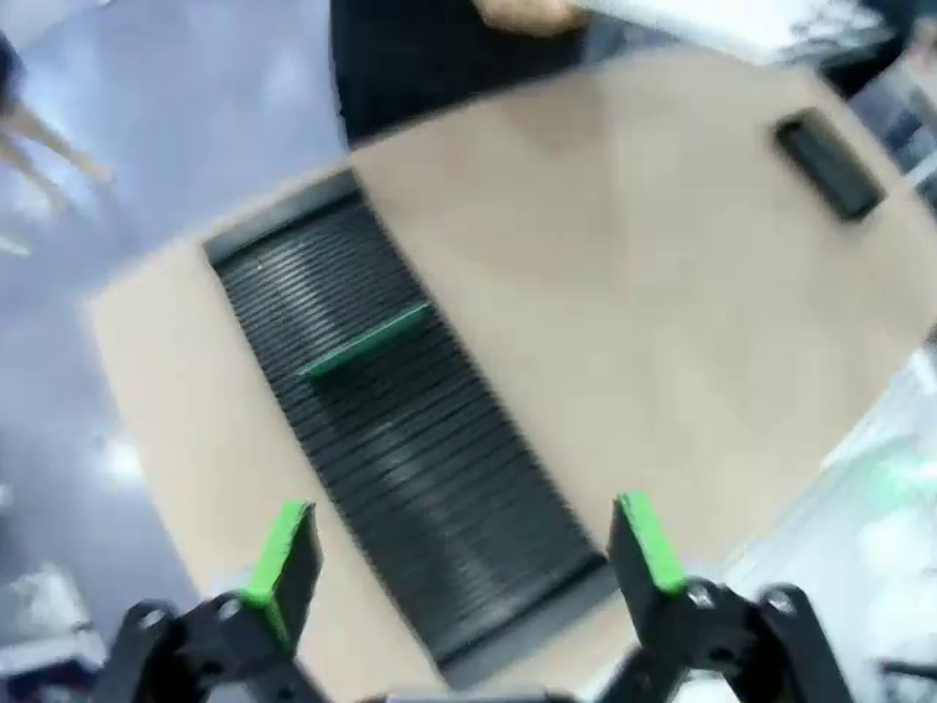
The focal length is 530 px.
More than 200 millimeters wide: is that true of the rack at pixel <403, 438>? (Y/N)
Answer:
N
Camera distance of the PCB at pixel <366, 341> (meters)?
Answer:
about 0.462 meters
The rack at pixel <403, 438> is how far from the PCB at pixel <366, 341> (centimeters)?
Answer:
about 9.1 centimeters
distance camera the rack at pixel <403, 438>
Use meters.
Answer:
about 0.462 meters
